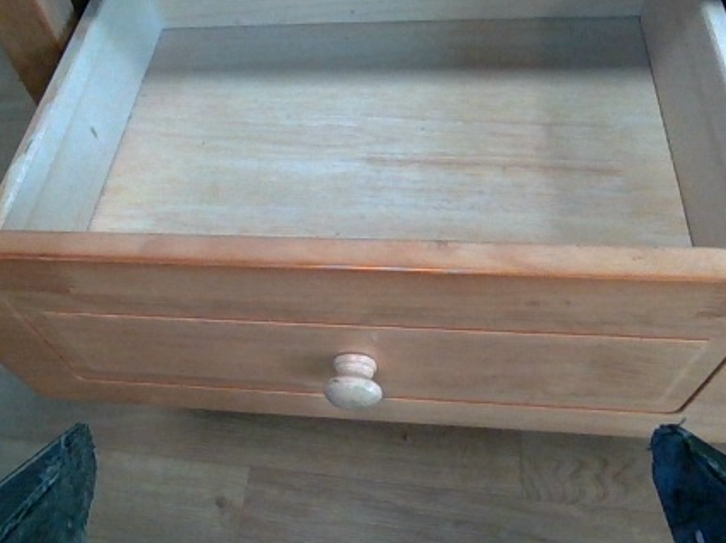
nearest to the jaws — the round knob or the drawer at <488, 177>? the round knob
